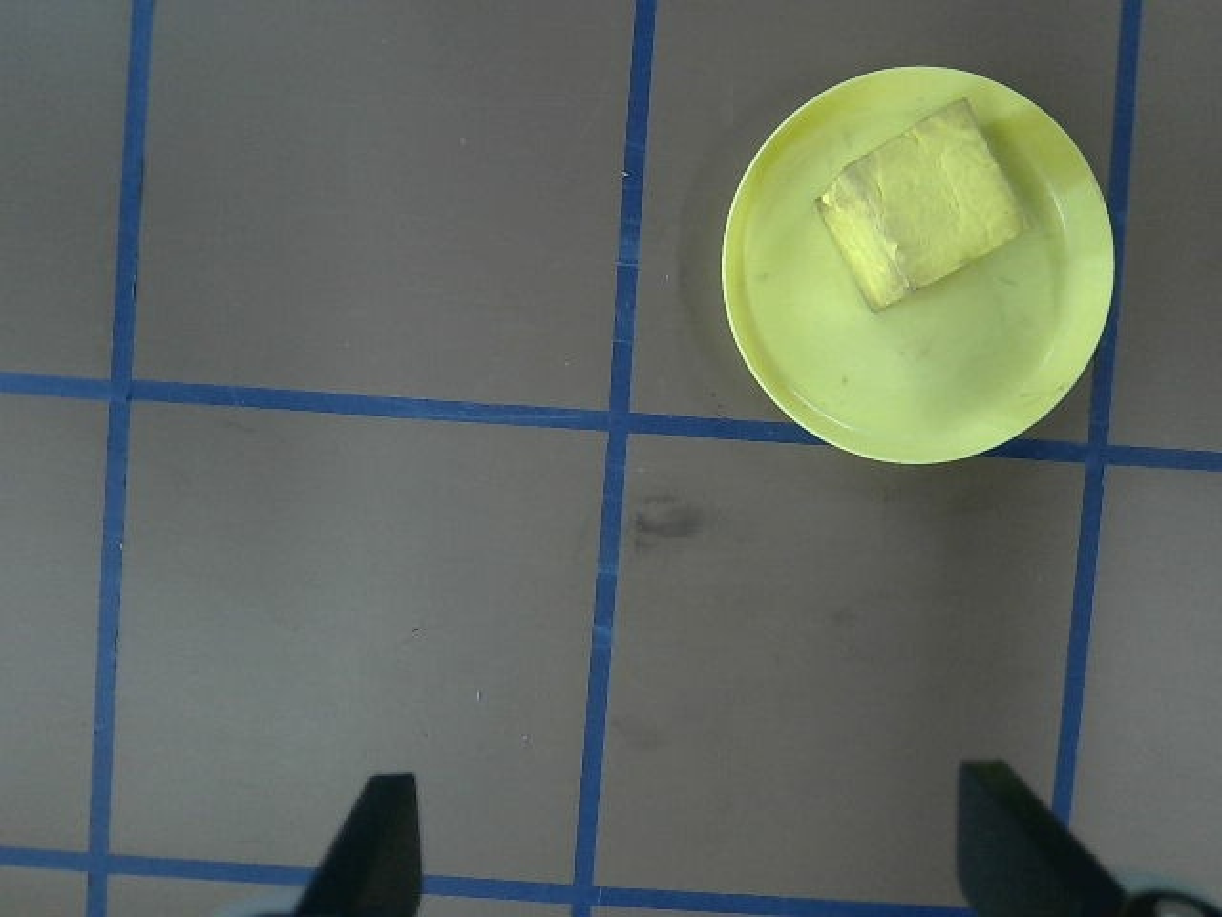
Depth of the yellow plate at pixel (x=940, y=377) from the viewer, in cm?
42.8 centimeters
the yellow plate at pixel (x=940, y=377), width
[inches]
7.2 inches
